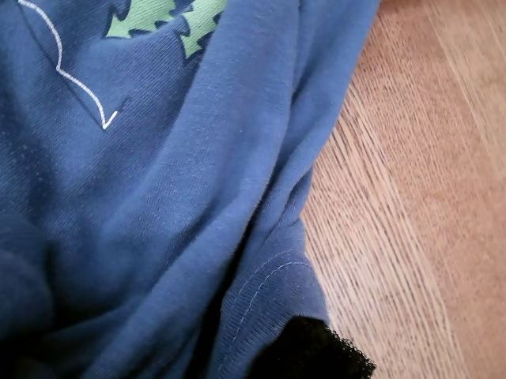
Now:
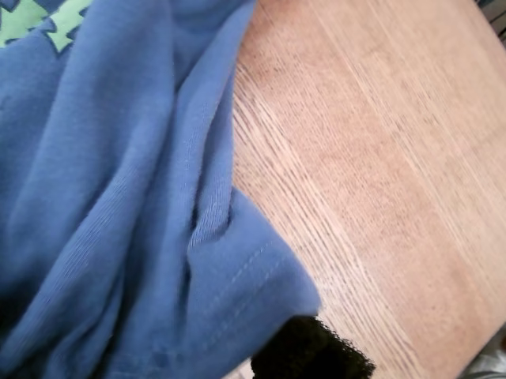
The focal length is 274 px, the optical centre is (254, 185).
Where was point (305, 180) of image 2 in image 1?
[402, 219]
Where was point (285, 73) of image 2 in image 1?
[394, 94]
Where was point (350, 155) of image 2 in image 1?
[455, 197]
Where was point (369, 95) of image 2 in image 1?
[483, 132]
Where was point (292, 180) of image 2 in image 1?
[388, 217]
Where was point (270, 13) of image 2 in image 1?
[387, 25]
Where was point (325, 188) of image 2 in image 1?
[422, 232]
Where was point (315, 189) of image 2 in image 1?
[411, 232]
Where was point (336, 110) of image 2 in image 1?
[445, 143]
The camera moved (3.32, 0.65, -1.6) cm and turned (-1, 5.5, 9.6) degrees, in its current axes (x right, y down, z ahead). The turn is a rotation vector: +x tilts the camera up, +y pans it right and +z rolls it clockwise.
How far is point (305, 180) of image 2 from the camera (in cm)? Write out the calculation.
Match in image 1: (402, 219)
Lens distortion: small
Corrected for the turn = (402, 219) rotated by (1, -5.5, -9.6) degrees = (373, 191)
Parallax in x = 373 - 305 = 68 px
Pixels from centre = 373 - 254 = 119 px
Depth = (focal length * move right - pixels from centre * move ahead) / parallax = (274 * 3.32 - 119 * (-1.6)) / 68 = (909.68 - (-190.4)) / 68 = 1100.08 / 68 = 16.2 cm
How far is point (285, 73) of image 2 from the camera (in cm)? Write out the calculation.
Match in image 1: (394, 94)
Lens distortion: small
Corrected for the turn = (394, 94) rotated by (1, -5.5, -9.6) degrees = (347, 73)
Parallax in x = 347 - 285 = 62 px
Pixels from centre = 347 - 254 = 93 px
Depth = (focal length * move right - pixels from centre * move ahead) / parallax = (274 * 3.32 - 93 * (-1.6)) / 62 = (909.68 - (-148.8)) / 62 = 1058.48 / 62 = 17.1 cm
